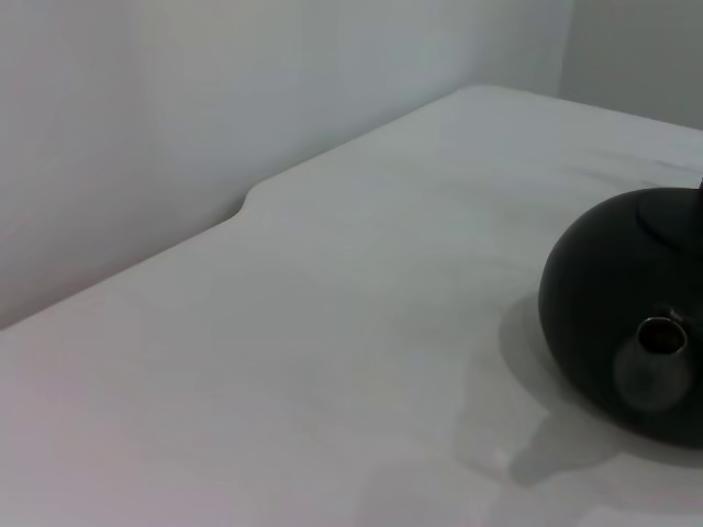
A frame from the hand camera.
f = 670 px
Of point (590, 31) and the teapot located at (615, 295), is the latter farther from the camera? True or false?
False.
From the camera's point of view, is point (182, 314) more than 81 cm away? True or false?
False.
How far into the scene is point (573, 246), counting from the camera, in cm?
Depth: 31.5 cm.
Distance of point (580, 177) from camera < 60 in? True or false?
True.
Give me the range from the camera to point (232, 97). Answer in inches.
Depth: 18.8 in.
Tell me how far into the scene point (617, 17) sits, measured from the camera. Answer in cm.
89.2 cm.
